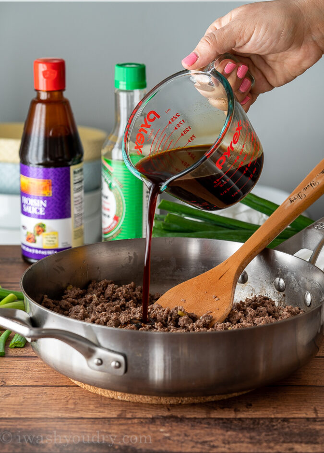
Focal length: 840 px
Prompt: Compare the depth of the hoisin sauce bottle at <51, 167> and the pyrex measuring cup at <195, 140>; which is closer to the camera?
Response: the pyrex measuring cup

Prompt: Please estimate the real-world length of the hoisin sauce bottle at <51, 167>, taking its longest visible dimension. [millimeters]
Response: 214 mm

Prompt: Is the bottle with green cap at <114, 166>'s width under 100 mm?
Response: yes

